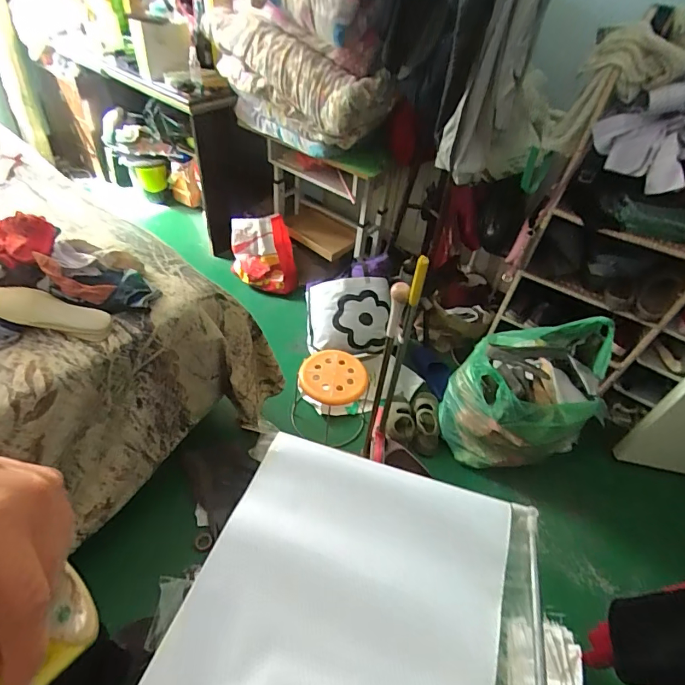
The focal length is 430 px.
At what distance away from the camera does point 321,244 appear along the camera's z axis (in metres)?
2.160

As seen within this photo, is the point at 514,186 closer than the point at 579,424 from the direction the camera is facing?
No

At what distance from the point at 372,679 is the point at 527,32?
1.397m

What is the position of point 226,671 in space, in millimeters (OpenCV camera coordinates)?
(-99, 280, 367)

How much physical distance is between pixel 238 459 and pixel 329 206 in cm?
138.3

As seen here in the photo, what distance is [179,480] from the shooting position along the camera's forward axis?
1403 millimetres

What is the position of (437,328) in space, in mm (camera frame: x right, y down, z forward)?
(445, -65, 2022)

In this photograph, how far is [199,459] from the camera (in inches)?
57.38

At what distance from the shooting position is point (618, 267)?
1.438m

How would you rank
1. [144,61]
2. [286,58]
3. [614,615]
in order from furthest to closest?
[144,61]
[286,58]
[614,615]

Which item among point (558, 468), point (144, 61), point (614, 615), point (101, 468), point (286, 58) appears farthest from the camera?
point (144, 61)

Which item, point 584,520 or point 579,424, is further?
point 584,520

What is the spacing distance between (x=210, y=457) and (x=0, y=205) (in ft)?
3.274

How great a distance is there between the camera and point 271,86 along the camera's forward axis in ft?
5.202

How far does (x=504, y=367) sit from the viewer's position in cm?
136.4

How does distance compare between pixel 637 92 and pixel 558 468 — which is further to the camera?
pixel 558 468

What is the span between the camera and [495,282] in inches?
80.35

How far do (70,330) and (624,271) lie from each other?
5.319 ft

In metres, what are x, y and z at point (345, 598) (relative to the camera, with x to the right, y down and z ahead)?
(0.003, 0.247, 0.416)

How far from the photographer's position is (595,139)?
120.7cm

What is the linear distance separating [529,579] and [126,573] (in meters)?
1.179

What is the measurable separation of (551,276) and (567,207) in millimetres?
279

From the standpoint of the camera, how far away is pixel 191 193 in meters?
2.676
